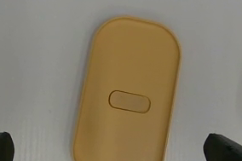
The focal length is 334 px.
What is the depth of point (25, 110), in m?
0.363
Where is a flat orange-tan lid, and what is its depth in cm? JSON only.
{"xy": [127, 101], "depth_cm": 36.8}
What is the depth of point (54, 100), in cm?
36.7
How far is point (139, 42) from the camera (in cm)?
37.4
